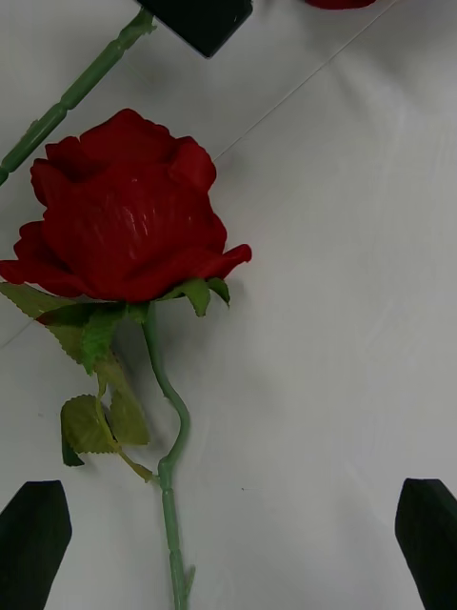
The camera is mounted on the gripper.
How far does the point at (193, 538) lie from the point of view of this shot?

7 in

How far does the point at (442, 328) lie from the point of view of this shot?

6 in

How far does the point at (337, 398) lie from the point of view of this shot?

6 in

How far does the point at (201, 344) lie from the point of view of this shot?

7 in

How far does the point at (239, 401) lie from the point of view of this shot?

7 in

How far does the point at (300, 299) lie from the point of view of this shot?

6 in

